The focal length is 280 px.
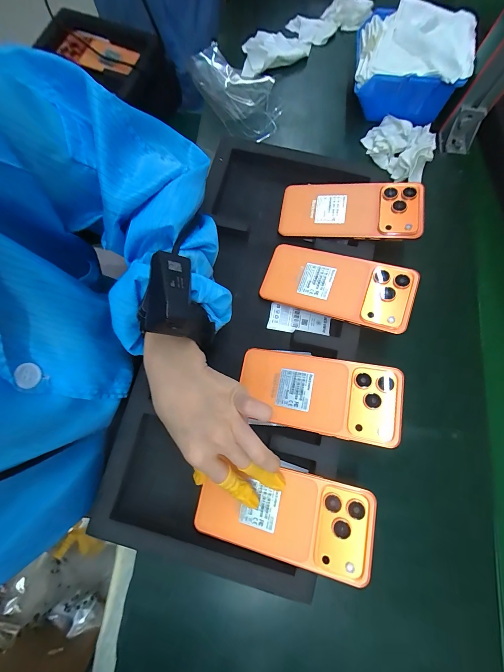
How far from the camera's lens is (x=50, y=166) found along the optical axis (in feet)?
0.675

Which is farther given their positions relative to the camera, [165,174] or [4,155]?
[165,174]

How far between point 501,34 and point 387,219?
230 mm

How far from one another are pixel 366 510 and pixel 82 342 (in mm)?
289

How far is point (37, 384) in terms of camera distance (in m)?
0.230

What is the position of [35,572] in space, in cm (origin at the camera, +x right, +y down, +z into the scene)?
(-54.0, 59.0, 70.7)

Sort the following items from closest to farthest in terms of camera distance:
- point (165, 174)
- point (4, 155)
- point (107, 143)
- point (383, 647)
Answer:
point (4, 155), point (107, 143), point (165, 174), point (383, 647)

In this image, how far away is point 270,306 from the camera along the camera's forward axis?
344 millimetres

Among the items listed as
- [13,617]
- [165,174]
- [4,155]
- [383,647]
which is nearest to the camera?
[4,155]

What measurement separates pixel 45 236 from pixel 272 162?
0.946ft

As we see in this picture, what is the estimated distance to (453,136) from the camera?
1.304ft

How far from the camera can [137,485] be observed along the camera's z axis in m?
0.288

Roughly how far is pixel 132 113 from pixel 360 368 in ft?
1.001

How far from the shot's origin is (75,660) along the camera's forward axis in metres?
0.598

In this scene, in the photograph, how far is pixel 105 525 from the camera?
27.1 cm

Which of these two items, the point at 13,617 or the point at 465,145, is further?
the point at 13,617

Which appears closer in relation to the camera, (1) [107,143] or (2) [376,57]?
(1) [107,143]

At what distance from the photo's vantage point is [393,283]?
307mm

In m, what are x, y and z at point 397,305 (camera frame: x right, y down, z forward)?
(0.153, -0.032, 0.299)

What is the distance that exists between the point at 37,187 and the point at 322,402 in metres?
0.301

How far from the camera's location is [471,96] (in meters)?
0.360

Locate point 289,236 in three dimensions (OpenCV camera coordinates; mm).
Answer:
(47, -125, 357)

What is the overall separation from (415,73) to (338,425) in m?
0.430
